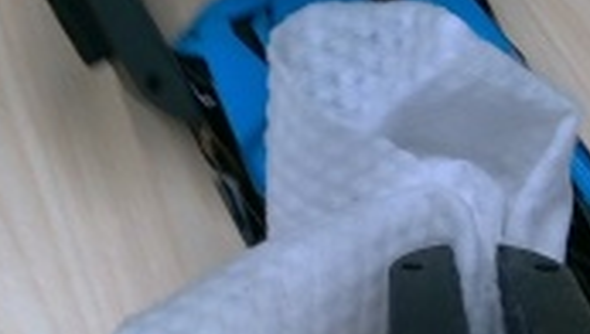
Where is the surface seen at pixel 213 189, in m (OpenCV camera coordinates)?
(-0.017, 0.005, 0.161)

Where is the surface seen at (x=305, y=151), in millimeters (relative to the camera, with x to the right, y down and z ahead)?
(2, -2, 98)

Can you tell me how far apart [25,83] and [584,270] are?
0.126 m

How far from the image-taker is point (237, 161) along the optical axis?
0.454ft

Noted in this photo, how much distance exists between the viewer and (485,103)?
9.9 cm

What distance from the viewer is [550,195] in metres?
0.104

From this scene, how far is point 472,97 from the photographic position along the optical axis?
0.322 feet

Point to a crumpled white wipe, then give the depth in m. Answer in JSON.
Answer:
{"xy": [393, 168], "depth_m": 0.094}

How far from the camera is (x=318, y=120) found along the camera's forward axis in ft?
0.322

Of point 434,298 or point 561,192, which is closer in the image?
point 434,298

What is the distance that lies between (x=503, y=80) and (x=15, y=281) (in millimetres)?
101

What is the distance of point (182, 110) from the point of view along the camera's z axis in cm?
14.5

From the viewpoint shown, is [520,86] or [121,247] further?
[121,247]

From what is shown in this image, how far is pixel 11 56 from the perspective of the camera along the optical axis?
18.0 cm

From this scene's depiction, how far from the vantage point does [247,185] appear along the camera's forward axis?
0.137 metres

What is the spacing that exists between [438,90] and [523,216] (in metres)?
0.022

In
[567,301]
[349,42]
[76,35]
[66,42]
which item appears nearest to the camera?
[567,301]
